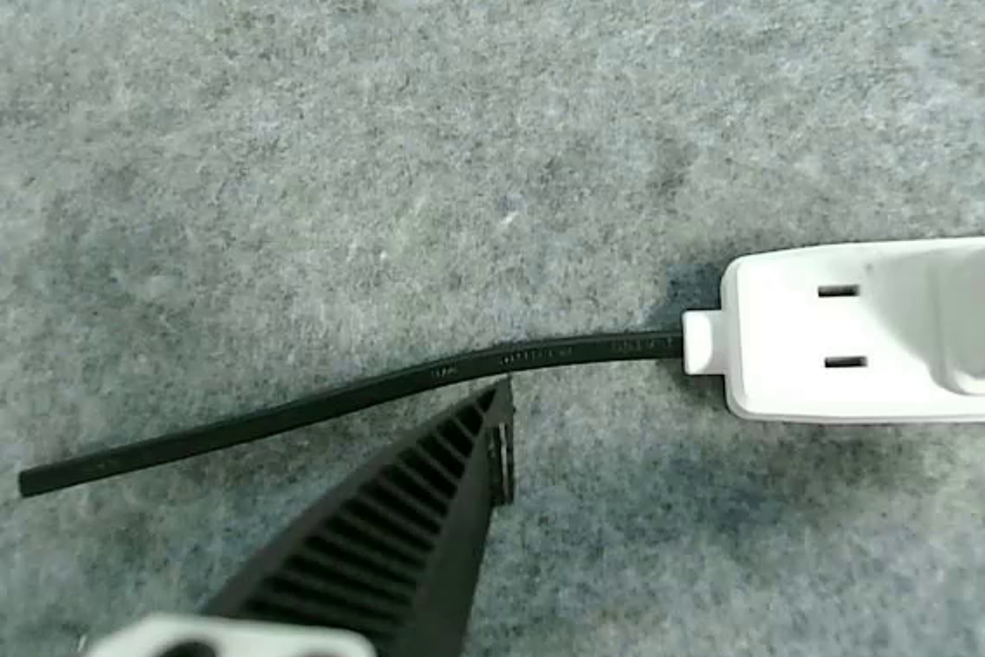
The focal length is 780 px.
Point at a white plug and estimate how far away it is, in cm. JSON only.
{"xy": [930, 330], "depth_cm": 12.6}
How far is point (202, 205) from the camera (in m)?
0.17
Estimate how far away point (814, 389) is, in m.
0.13
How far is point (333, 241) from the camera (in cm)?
16.4
